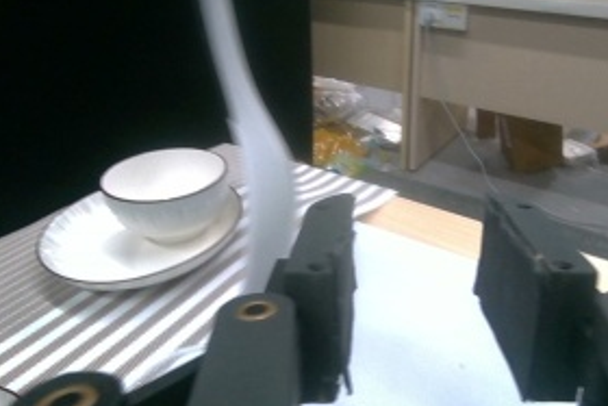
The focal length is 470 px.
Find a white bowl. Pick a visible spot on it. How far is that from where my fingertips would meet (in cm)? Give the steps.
Where the fingertips would meet: pixel (413, 228), depth ~ 11.2 cm
White bowl: pixel (163, 216), depth ~ 41.2 cm
Ahead = object depth - fingertip depth = 41.2 - 11.2 = 30.0 cm
Right of the fingertips ~ -19.4 cm
Down from the fingertips ~ 0.7 cm
Distance = sqrt(ahead**2 + right**2 + down**2) = sqrt(30.0**2 + (-19.4)**2 + 0.7**2) = 35.7 cm
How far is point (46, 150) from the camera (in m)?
0.840
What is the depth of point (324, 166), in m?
1.915
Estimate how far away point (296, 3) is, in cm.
136.9
